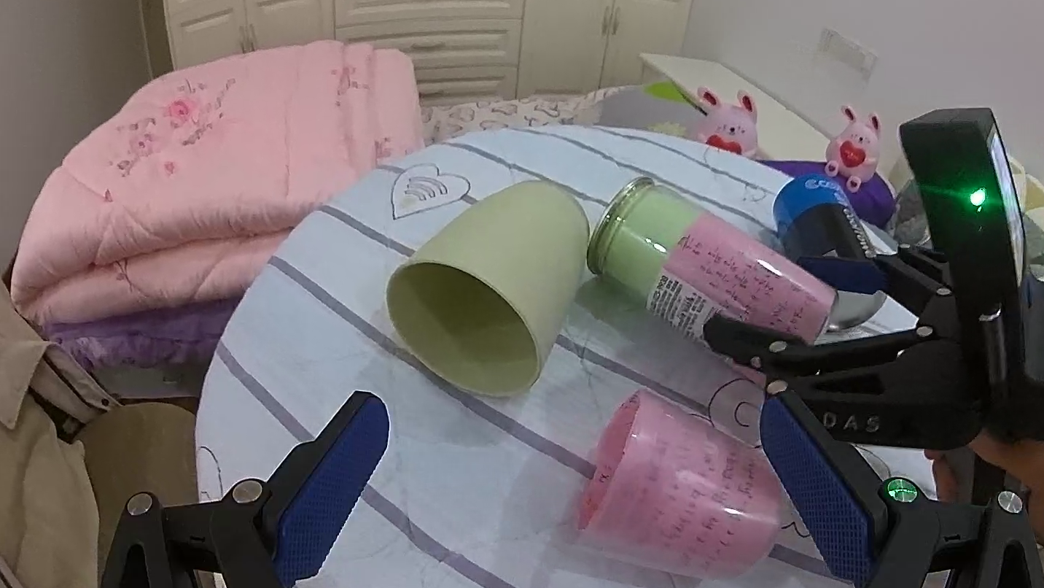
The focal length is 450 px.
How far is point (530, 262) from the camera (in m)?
0.190
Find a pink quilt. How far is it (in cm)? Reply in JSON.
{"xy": [259, 120], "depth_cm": 72.0}
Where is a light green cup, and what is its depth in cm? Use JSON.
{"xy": [481, 300], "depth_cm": 24.0}
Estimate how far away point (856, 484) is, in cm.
6.6
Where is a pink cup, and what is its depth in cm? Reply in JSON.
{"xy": [680, 498], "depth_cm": 13.0}
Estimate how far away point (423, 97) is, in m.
1.769
